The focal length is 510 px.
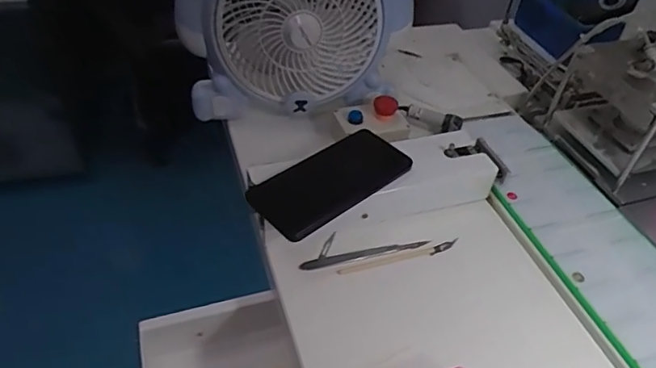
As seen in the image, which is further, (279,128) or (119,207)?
(119,207)

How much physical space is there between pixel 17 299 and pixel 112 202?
1.571ft

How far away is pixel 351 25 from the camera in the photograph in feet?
1.94

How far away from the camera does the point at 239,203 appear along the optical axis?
155.7cm

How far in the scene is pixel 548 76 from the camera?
2.369 feet

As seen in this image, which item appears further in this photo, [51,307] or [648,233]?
[51,307]

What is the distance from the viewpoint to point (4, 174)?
1.47m

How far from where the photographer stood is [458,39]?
3.023ft

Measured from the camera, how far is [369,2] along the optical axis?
580mm

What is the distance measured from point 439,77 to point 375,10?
0.26m

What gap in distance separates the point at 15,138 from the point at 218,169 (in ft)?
1.90

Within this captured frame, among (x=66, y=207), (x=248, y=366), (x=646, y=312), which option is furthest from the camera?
(x=66, y=207)

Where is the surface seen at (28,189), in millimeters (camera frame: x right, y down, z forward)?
(-903, 16, 1527)

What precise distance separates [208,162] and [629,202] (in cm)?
118.2

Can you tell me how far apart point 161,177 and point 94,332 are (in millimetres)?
601

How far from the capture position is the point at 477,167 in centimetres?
54.1

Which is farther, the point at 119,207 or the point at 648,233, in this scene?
the point at 119,207

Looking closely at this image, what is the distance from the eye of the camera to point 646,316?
1.494ft

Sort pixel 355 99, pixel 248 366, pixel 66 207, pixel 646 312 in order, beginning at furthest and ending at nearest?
1. pixel 66 207
2. pixel 355 99
3. pixel 248 366
4. pixel 646 312

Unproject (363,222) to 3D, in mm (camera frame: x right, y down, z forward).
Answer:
(36, 39, 514)

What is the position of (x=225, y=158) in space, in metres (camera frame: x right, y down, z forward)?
(-0.303, -0.076, 1.502)

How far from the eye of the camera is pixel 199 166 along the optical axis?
5.028 feet

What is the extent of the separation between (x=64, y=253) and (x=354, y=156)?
1.43 metres
